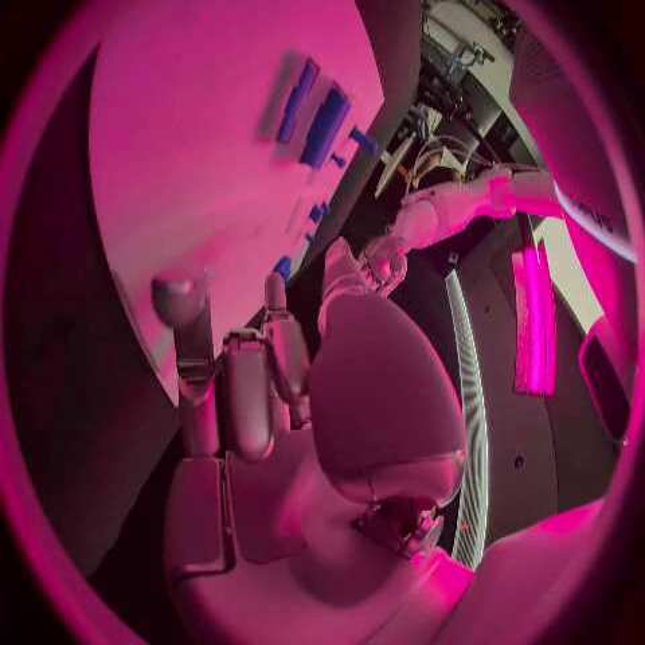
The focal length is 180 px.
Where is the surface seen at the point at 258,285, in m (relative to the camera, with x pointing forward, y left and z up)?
(0.281, 0.095, 0.047)

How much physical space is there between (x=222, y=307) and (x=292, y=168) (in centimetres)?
14.9

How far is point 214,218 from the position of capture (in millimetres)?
113

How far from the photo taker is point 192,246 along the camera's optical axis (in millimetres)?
108

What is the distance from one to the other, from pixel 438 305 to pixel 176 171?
254.8 centimetres

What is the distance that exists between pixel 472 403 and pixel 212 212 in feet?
7.326

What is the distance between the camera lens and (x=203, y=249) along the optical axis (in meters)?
0.121

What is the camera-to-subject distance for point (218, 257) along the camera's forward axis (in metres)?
0.144

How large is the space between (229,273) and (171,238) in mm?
87

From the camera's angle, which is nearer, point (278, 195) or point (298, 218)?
point (278, 195)

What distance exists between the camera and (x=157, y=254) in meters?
0.083

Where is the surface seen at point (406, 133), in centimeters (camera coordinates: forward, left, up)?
(111.8, -76.5, 129.8)

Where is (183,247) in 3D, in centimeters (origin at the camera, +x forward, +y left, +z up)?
(10.1, 9.3, 4.1)

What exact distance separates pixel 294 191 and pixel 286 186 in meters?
0.025

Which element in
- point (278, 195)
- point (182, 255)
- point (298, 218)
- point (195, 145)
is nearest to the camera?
point (195, 145)

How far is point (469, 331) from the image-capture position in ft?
5.884

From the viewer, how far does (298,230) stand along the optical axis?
0.996 ft

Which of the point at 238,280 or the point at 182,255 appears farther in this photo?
the point at 238,280

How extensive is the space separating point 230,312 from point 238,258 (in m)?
0.079

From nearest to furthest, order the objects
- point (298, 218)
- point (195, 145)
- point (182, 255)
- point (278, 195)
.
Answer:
point (195, 145) < point (182, 255) < point (278, 195) < point (298, 218)

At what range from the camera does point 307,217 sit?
0.296 metres

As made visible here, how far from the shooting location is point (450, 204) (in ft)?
1.204

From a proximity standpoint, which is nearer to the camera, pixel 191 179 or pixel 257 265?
pixel 191 179
